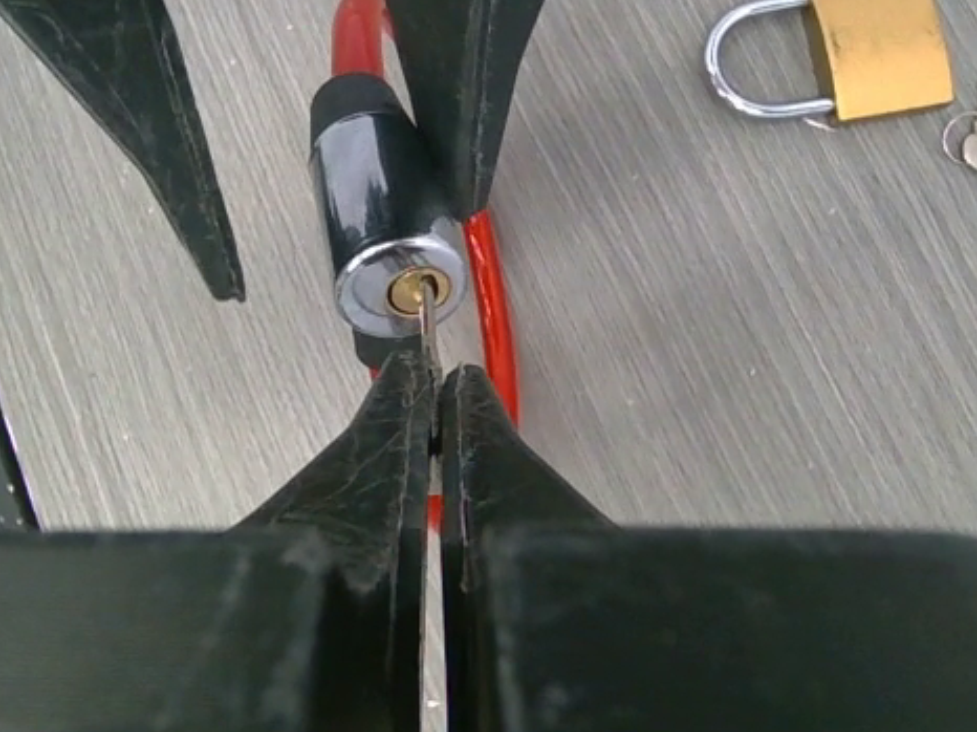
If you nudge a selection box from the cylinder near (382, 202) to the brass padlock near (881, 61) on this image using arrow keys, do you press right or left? right
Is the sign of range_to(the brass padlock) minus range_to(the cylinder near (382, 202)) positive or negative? positive
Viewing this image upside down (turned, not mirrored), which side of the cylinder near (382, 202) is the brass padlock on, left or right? left
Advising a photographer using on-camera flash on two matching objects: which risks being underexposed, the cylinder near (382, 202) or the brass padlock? the brass padlock
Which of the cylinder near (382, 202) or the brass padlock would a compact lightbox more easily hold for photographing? the cylinder
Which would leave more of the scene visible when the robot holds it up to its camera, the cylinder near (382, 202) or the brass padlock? the cylinder
